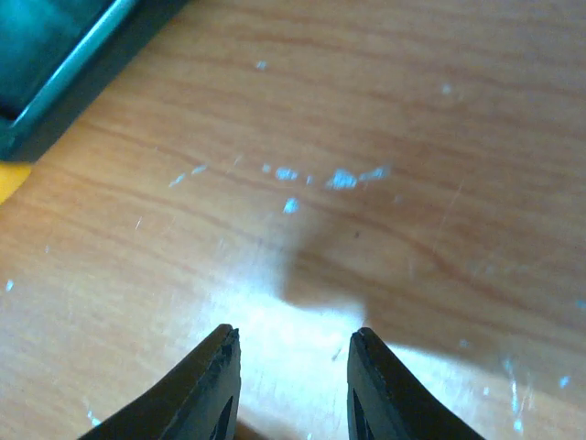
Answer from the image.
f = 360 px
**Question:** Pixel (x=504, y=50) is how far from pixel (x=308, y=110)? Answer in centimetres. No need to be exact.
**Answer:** 5 cm.

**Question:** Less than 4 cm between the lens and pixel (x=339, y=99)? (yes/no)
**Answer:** No.

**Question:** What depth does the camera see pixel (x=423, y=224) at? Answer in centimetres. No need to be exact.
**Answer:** 9 cm.

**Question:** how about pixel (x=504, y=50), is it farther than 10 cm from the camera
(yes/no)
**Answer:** No.

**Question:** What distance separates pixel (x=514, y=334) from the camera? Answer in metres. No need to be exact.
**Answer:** 0.09 m.

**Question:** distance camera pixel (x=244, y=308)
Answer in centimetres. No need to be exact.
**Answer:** 11 cm.

